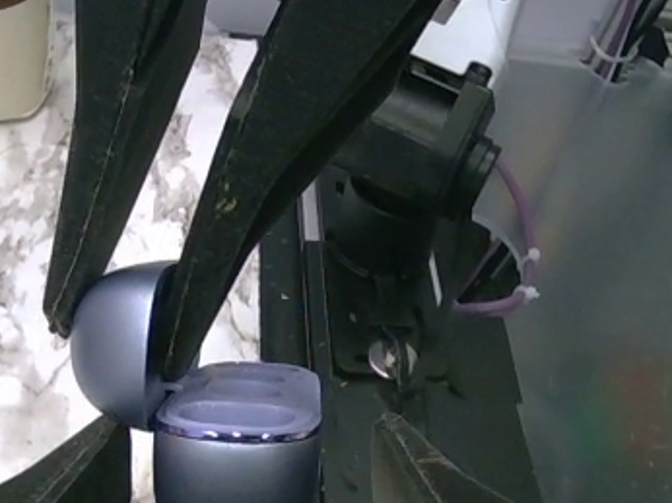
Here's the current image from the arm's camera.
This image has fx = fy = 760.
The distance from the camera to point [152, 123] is 13.1 cm.
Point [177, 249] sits 48.4 cm from the camera.
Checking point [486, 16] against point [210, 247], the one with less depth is point [210, 247].
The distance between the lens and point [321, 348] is 45.3 cm.
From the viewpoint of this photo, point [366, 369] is 44.2 cm away.
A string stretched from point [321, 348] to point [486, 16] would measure 20.0 cm.
